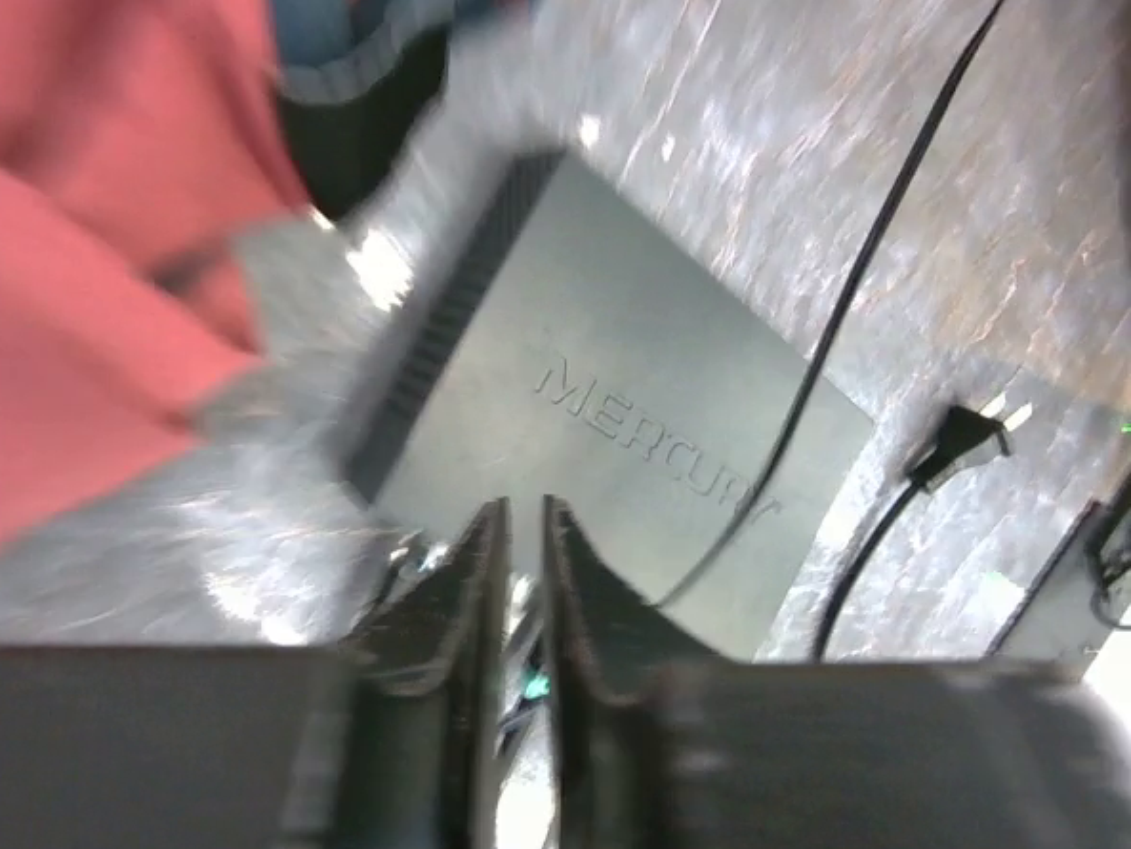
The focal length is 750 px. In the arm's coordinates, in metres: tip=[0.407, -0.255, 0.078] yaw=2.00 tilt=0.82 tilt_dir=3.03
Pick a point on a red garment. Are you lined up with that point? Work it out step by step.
Red garment: pixel (94, 142)
Where the gripper would land if it went straight down: (448, 471)
Gap right in the image: about -0.068 m
Gap up in the image: about 0.071 m
Image right, in the arm's axes = (cos(yaw), sin(yaw)) = (cos(2.00), sin(2.00)) = (-0.416, 0.909)
Image up, in the arm's axes = (-sin(yaw), cos(yaw)) = (-0.909, -0.416)
Move = gap right * image right + gap up * image up = -0.068 * (-0.416, 0.909) + 0.071 * (-0.909, -0.416) = (-0.036, -0.091) m
Goal = tip + move = (0.407, -0.255) + (-0.036, -0.091) = (0.371, -0.346) m
Distance to move = sqrt((-0.036)^2 + (-0.091)^2) = 0.098 m
Lined up (within 0.02 m)? 0.098 >= 0.02, so no
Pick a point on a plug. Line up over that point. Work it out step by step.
Plug: pixel (971, 437)
Where the gripper would land if it went straight down: (448, 471)
Gap right in the image: about 0.251 m
Gap up in the image: about -0.024 m, ignoring height (the point only appears above the landing spot because of the viewpoint)
Image right, in the arm's axes = (cos(yaw), sin(yaw)) = (cos(2.00), sin(2.00)) = (-0.416, 0.909)
Image up, in the arm's axes = (-sin(yaw), cos(yaw)) = (-0.909, -0.416)
Move = gap right * image right + gap up * image up = 0.251 * (-0.416, 0.909) + (-0.024) * (-0.909, -0.416) = (-0.083, 0.238) m
Goal = tip + move = (0.407, -0.255) + (-0.083, 0.238) = (0.324, -0.017) m
Distance to move = sqrt((-0.083)^2 + 0.238^2) = 0.252 m
Lined up before the move (within 0.02 m)? 0.252 >= 0.02, so no
